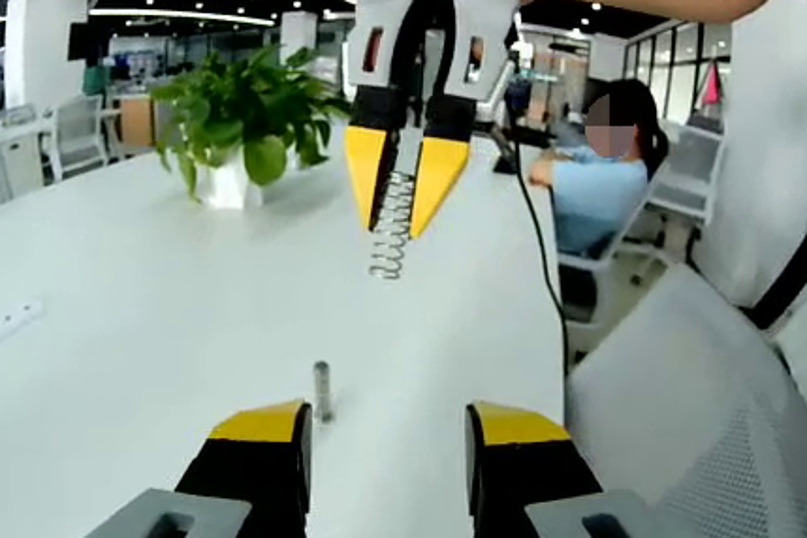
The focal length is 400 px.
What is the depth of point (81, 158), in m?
2.37
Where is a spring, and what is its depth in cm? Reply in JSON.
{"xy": [390, 241], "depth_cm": 20.1}
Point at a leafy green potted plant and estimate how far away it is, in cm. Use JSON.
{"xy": [239, 113], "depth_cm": 59.6}
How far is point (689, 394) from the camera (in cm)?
20.4
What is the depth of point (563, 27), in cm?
526.3
